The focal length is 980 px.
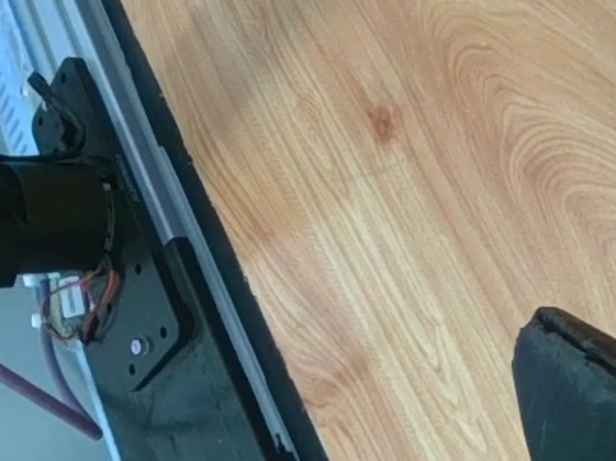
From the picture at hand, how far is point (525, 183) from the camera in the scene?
1.158 feet

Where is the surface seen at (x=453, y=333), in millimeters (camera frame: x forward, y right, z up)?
(381, 55, -39)

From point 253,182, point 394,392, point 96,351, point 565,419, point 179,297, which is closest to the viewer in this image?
point 565,419

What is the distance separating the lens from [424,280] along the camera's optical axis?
1.282ft

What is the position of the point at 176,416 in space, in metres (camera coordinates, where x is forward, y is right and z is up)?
(0.518, -0.071, -0.099)

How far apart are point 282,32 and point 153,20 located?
0.114 meters

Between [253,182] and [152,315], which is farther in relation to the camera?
[152,315]

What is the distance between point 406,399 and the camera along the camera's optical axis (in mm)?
400

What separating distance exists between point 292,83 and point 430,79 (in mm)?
83

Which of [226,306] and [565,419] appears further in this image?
[226,306]

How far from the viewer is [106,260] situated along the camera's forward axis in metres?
0.545

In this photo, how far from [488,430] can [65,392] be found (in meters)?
0.309

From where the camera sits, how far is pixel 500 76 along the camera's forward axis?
0.359 meters

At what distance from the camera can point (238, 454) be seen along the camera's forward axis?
0.484 m

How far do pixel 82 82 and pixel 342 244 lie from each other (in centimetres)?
23.0

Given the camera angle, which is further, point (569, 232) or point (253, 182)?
point (253, 182)

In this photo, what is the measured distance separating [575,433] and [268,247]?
343mm

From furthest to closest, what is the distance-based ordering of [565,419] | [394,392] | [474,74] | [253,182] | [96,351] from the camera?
[96,351], [253,182], [394,392], [474,74], [565,419]

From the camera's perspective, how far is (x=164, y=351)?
515 mm

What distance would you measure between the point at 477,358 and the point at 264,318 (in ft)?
0.416

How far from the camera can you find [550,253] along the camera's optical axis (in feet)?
1.136

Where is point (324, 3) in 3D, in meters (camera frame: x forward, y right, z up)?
(0.427, 0.007, 0.099)

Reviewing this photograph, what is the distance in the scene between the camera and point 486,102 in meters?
0.364
